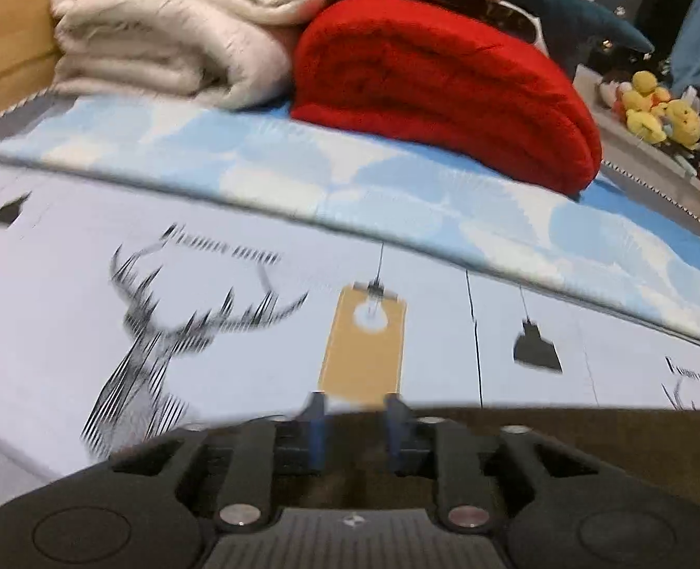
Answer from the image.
Tell me if the spot at pixel (274, 352) is nearer to the camera than 6 inches. -> nope
Tell me if the spot at pixel (641, 103) is nearer to the camera than 30 inches. -> nope
Tell me if the spot at pixel (353, 131) is nearer to the camera than 20 inches. -> nope
